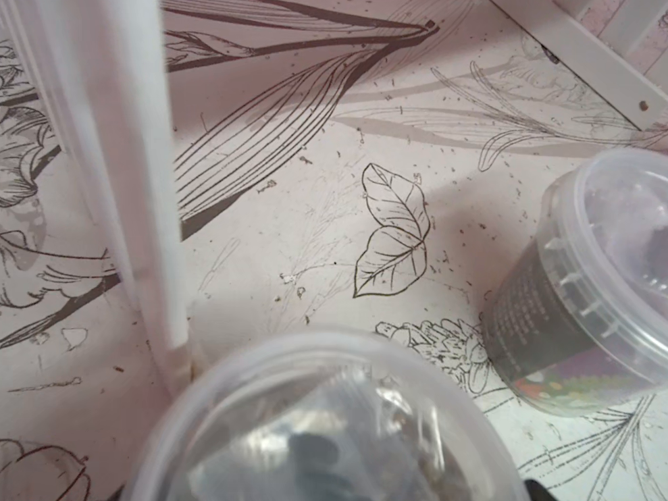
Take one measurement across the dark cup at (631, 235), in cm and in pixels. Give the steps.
True size ≈ 6.5 cm
Edge pixels: (620, 149), (652, 391)
Apparent size = √((652 − 620)² + (391 − 149)²) = 244 px
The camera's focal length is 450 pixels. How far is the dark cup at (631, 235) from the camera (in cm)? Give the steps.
Depth = focal length × true size / apparent size = 450 × 6.5 / 244 = 12.0 cm
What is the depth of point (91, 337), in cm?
14.4
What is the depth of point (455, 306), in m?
0.177
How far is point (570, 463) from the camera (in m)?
0.154
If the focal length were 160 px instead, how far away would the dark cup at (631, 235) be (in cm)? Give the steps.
Depth = focal length × true size / apparent size = 160 × 6.5 / 244 = 4.3 cm
